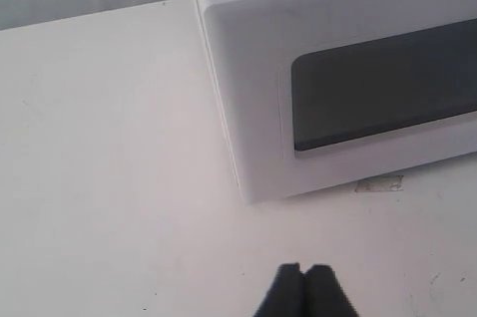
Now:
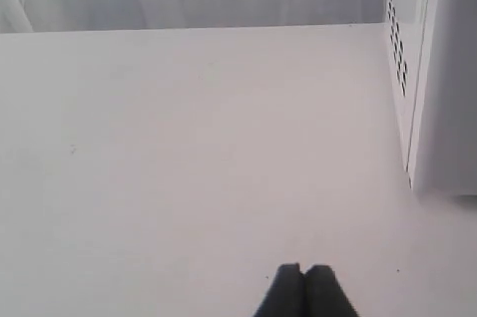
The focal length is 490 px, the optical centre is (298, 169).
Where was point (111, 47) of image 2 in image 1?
out of view
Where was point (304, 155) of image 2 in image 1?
[152, 179]
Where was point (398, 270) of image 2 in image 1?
[245, 276]
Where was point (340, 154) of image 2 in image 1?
[183, 171]
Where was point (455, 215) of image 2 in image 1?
[280, 213]
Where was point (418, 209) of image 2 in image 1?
[253, 214]
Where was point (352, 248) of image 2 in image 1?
[208, 265]
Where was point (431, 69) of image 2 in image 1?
[233, 142]
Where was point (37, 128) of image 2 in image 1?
out of view
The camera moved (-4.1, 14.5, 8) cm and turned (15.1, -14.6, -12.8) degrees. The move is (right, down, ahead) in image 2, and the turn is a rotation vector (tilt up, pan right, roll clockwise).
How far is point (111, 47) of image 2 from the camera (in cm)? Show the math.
In image 1: out of view, so can't triangulate
Depth ≈ 68.2 cm
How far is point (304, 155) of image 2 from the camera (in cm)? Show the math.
In image 1: (152, 179)
Lens distortion: small
Without the rotation = (152, 179) rotated by (-15.1, 14.6, 12.8) degrees = (265, 289)
Disparity in y = 289 - 155 = 134 px
Pixels from centre = 289 - 169 = 120 px
Depth = (focal length * move down - pixels from centre * move ahead) / disparity = (490 * 14.5 - 120 * 8) / 134 = (7105 - 960) / 134 = 6145 / 134 = 45.9 cm
